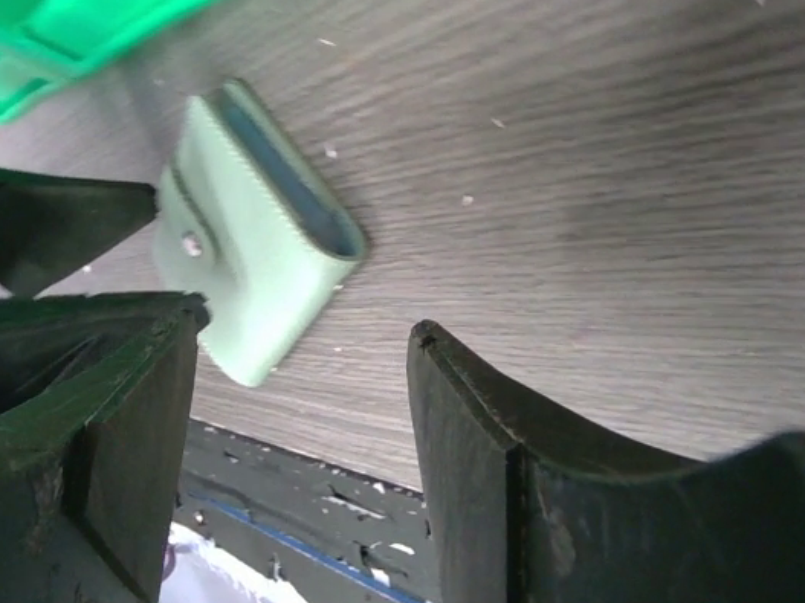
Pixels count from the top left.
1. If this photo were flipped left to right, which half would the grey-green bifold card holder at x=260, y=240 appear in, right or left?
Right
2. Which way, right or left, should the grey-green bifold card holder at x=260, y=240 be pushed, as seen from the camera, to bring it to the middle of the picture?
Right
